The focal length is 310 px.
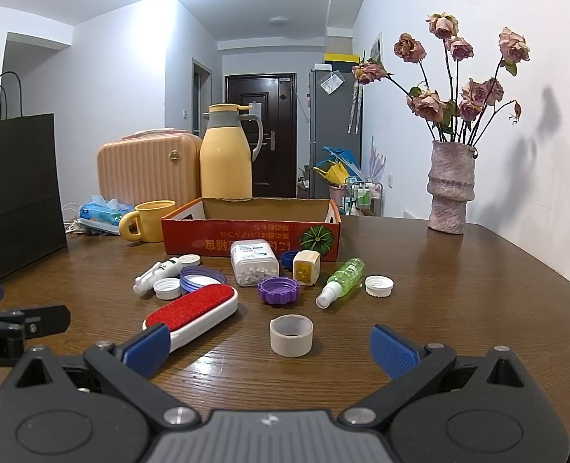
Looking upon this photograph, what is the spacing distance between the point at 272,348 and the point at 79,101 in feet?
11.989

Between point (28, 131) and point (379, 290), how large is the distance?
74.3 centimetres

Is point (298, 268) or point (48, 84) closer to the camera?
point (298, 268)

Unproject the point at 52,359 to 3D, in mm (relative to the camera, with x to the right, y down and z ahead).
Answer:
(-64, 34, 61)

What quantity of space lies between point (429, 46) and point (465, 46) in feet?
3.062

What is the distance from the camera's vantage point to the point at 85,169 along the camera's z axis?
2867 millimetres

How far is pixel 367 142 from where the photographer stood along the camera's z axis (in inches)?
111.77

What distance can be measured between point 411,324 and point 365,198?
6.245 feet

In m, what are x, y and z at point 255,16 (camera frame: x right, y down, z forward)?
(-0.343, -2.826, 3.270)

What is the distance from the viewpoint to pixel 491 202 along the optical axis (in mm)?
798

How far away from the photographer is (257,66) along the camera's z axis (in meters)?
4.419

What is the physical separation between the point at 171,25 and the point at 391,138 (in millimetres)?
2513

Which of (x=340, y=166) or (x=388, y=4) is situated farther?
(x=340, y=166)

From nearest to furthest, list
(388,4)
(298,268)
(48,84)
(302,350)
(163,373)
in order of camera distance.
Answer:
(163,373) → (302,350) → (298,268) → (388,4) → (48,84)

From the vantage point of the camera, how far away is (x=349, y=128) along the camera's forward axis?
3.097 m

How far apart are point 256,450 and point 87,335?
1.143ft

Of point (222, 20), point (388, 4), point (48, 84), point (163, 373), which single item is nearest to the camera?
point (163, 373)

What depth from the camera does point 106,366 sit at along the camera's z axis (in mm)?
66

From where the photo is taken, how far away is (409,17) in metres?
1.339

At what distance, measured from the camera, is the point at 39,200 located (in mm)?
516

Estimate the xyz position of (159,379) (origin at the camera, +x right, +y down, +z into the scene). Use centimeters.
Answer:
(-11.6, 13.6, 24.3)

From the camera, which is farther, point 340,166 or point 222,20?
point 222,20

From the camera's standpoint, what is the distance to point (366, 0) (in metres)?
2.272
